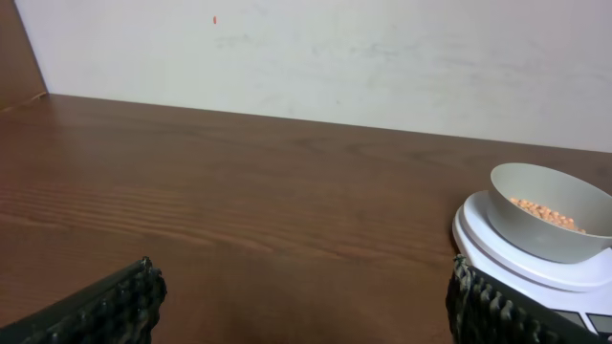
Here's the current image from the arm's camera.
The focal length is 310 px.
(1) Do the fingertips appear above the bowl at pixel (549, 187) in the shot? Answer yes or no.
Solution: No.
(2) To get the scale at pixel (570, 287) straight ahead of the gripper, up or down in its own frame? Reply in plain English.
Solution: To aim directly at the scale at pixel (570, 287), the end effector must shift, in its own frame, down.
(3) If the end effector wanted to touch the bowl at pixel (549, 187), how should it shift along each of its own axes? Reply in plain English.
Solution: The fingertips will meet the bowl at pixel (549, 187) after a gripper-frame move of 26.8 centimetres to the right, 9.4 centimetres down and 23.0 centimetres forward.
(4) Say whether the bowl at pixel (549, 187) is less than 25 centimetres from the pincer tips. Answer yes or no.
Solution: No.
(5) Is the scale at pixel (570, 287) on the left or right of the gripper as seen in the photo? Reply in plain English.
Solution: The scale at pixel (570, 287) lies to the gripper's right.
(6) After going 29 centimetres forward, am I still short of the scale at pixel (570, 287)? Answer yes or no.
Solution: No.
